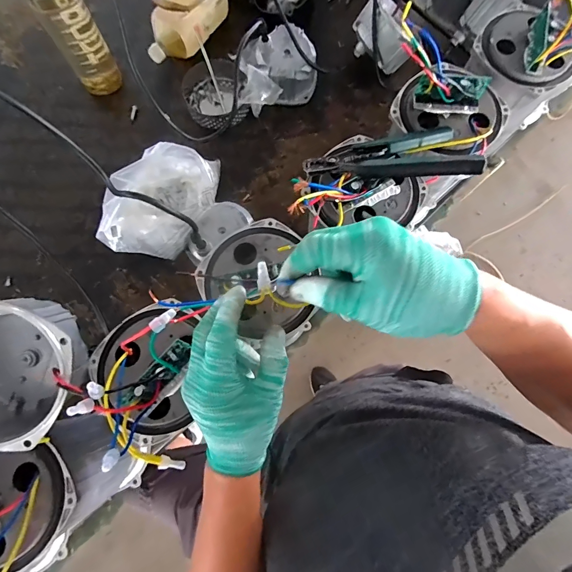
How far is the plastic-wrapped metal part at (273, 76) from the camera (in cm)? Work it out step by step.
Opposite edges: (280, 24), (280, 104)
Physical span ≈ 16.3 cm
Span in pixels = 104 − 24 = 80 px
Focal length ≈ 340 px
Depth = focal length × physical span / span in pixels = 340 × 16.3 / 80 = 69.3 cm
